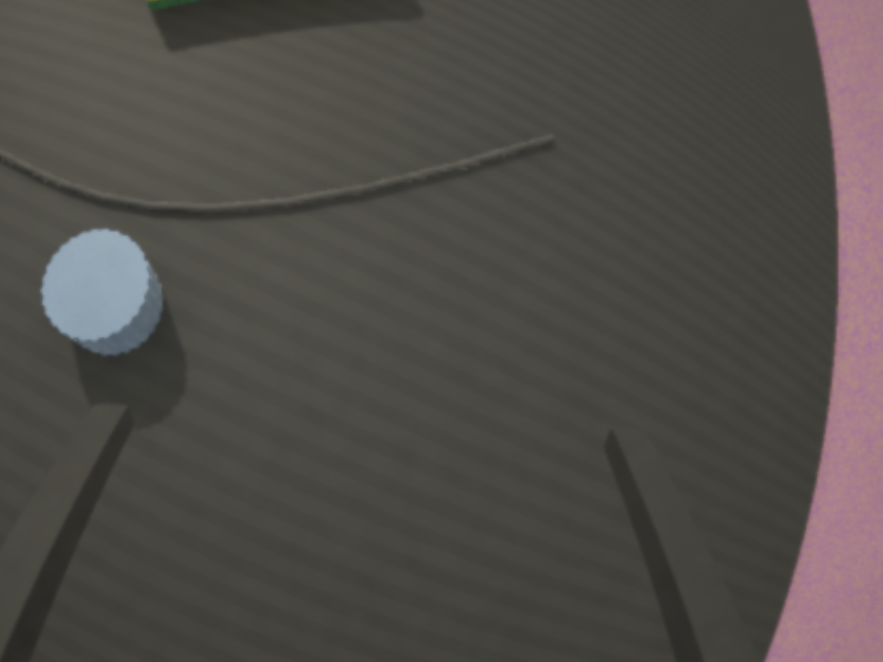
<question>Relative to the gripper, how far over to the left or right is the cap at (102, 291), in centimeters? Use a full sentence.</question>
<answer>The left/right displacement of the cap at (102, 291) relative to the tool tip is 8.6 centimeters to the left.</answer>
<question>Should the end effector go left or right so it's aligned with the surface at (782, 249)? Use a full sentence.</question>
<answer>Compared with the jaws, the surface at (782, 249) is off to the right.</answer>
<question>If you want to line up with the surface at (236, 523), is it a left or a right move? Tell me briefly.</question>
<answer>The surface at (236, 523) lies to the gripper's left.</answer>
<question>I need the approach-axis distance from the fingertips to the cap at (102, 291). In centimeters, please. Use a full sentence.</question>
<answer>Only counting the approach direction, the cap at (102, 291) is forward of the fingertip plane by 6.7 centimeters.</answer>
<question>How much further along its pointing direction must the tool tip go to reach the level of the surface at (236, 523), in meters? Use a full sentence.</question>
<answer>Counting only the direction the gripper points, the surface at (236, 523) is ahead of the jaw tips by 0.040 meters.</answer>
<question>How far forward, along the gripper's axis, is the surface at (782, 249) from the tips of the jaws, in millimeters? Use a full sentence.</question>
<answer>Along the gripper's pointing direction, the surface at (782, 249) lies ahead of the fingertips by 170 millimeters.</answer>
